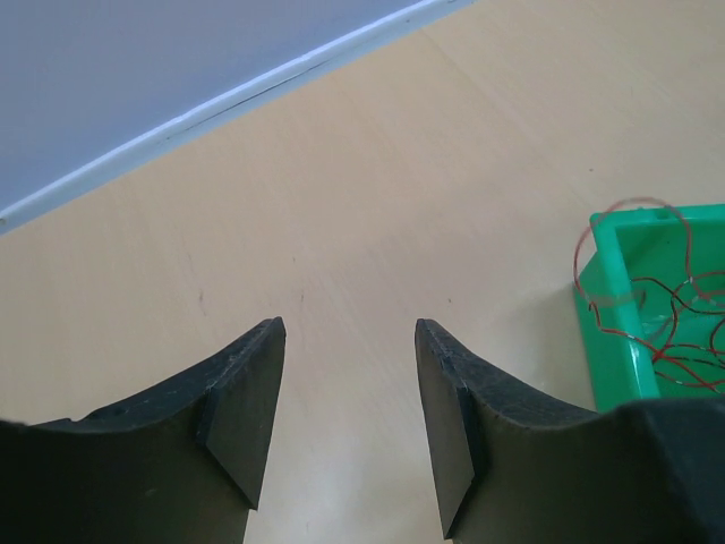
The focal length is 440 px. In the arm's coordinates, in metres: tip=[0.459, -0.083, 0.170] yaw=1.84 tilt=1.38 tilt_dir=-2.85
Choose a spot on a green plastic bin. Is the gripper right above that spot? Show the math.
Green plastic bin: at (640, 243)
Where the gripper would land: (393, 413)
Gap right in the picture ≈ 0.146 m
Gap up in the picture ≈ 0.074 m
Picture right, in the arm's axes = (cos(yaw), sin(yaw)) = (cos(1.84), sin(1.84)) = (-0.266, 0.964)
Picture up, in the arm's axes = (-sin(yaw), cos(yaw)) = (-0.964, -0.266)
Move = gap right · picture right + gap up · picture up = 0.146 · (-0.266, 0.964) + 0.074 · (-0.964, -0.266) = (-0.110, 0.121) m
Goal = tip + move = (0.459, -0.083) + (-0.110, 0.121) = (0.349, 0.038) m
Distance to move = √((-0.110)² + 0.121²) = 0.164 m
Lined up (within 0.02 m)? 0.164 ≥ 0.02, so no
